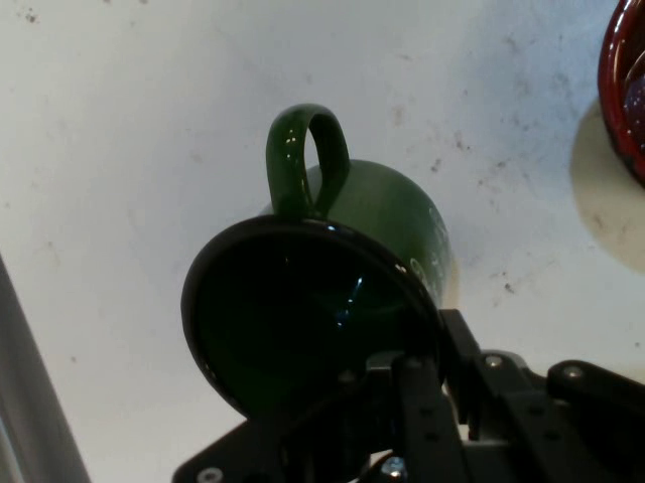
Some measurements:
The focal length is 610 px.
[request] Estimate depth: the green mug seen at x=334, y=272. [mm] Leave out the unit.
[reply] 230
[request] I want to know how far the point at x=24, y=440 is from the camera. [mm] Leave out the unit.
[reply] 430
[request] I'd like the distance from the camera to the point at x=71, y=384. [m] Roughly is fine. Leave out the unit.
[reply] 0.41
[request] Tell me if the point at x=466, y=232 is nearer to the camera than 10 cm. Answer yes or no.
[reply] No.
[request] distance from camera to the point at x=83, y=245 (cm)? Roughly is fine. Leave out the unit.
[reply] 39
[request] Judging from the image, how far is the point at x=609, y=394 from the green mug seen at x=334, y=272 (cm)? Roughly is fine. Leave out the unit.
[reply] 12
